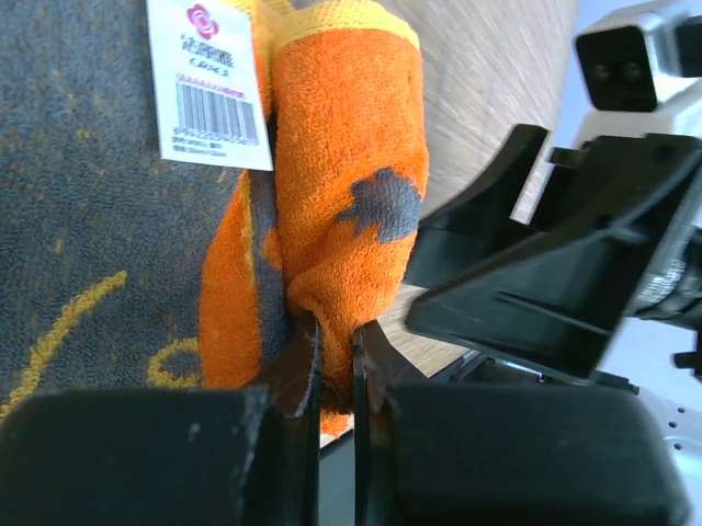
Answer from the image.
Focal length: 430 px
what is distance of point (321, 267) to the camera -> Approximately 12.7cm.
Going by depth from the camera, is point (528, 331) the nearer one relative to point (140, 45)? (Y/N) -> N.
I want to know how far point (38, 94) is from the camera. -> Approximately 9.1cm.
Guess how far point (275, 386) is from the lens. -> Approximately 8.3cm.
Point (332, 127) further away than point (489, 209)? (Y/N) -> N.
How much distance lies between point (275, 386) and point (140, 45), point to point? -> Approximately 8.8cm.
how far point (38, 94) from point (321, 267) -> Approximately 7.8cm.
